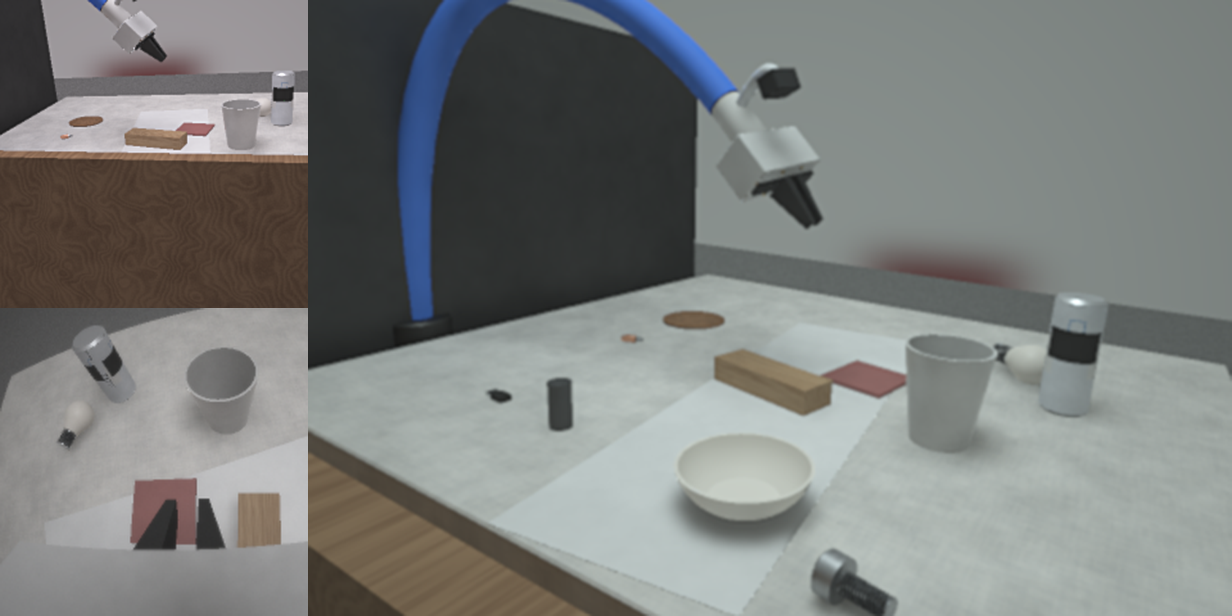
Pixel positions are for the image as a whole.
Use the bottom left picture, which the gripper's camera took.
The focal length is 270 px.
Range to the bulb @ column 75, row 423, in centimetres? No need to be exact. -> 41 centimetres.
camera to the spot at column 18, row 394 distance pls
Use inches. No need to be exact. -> 23 inches.
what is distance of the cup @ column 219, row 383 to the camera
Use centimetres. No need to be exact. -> 35 centimetres.
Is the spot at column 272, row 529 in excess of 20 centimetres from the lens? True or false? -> True.
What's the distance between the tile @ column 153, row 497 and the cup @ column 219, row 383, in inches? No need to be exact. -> 7 inches.
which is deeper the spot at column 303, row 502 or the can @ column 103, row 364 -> The can @ column 103, row 364.
